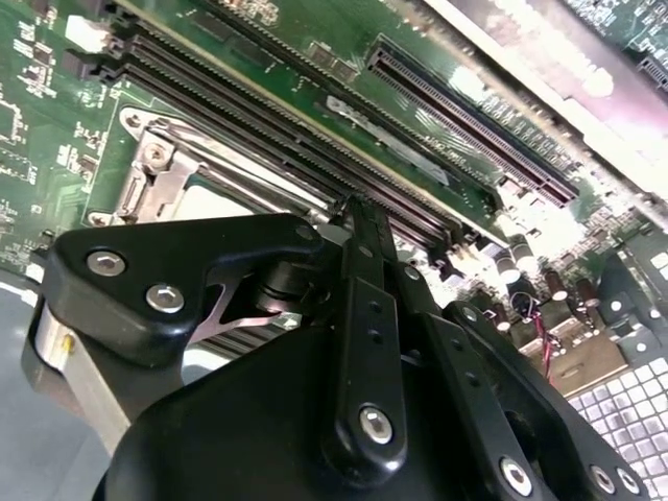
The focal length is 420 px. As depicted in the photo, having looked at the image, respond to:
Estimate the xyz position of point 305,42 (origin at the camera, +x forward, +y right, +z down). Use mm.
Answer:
(129, -9, -64)

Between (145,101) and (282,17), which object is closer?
(282,17)

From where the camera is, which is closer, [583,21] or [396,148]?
[583,21]

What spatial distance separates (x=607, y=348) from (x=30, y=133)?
0.252 metres

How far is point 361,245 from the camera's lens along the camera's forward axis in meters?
0.128

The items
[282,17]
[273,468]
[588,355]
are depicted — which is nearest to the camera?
[273,468]

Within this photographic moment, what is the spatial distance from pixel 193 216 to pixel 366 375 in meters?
0.118

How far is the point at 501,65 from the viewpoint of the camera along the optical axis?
2.57 inches

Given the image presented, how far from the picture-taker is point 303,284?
0.111 m

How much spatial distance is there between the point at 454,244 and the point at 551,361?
8.8cm

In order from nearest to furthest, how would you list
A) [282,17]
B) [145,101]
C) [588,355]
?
[282,17] → [145,101] → [588,355]

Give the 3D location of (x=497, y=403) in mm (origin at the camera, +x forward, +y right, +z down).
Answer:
(81, 33, 31)

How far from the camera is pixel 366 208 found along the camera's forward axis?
15.2 centimetres

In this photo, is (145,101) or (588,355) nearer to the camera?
(145,101)

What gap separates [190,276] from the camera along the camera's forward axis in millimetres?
82

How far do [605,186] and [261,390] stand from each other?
0.500ft

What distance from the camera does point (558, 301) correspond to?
0.191m

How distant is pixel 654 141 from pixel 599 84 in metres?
0.016

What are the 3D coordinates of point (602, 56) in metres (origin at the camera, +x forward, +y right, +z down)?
(0.063, 0.042, -0.029)

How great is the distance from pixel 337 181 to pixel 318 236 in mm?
49

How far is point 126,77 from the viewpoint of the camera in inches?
5.29

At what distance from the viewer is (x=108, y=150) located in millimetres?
159

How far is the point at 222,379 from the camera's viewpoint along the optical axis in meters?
0.068
